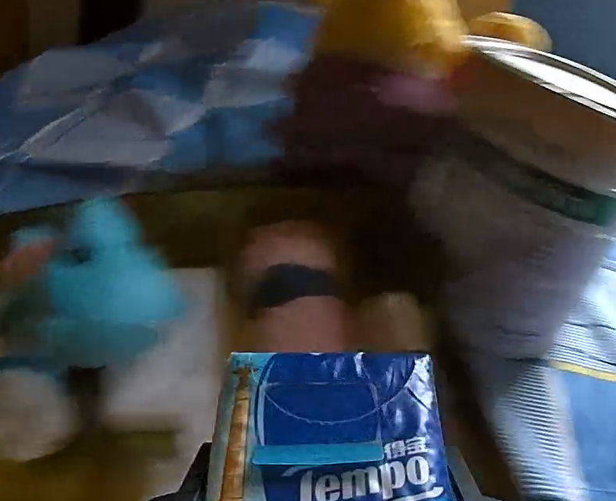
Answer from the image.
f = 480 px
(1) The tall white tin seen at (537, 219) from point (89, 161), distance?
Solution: Approximately 385 mm.
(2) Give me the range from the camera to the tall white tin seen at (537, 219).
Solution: Approximately 224 mm.
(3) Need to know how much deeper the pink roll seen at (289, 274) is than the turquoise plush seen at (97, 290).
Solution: Approximately 71 mm.
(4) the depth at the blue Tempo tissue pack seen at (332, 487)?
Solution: Approximately 87 mm.
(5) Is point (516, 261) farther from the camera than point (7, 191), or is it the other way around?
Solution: Point (7, 191).
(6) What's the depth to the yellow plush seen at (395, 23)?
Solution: Approximately 269 mm.
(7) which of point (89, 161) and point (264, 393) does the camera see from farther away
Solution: Point (89, 161).
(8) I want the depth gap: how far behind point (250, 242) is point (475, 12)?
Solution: Approximately 573 mm.
